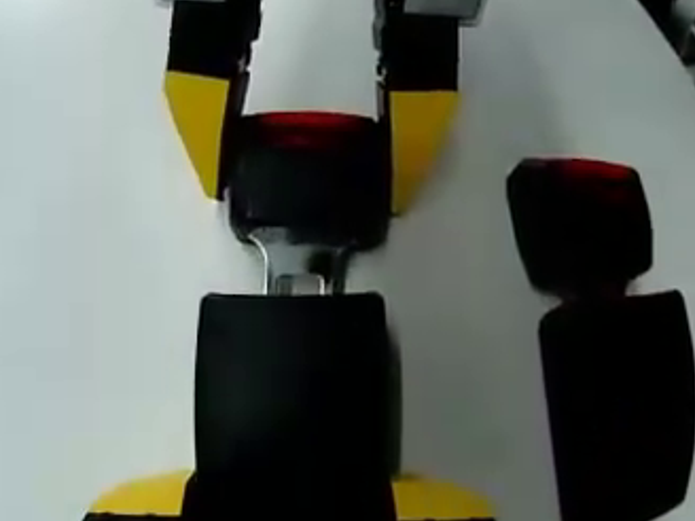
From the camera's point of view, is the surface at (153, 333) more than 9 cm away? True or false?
true
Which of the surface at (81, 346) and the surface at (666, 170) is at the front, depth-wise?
surface at (81, 346)
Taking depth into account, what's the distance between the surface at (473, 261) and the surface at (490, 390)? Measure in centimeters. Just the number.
4.8
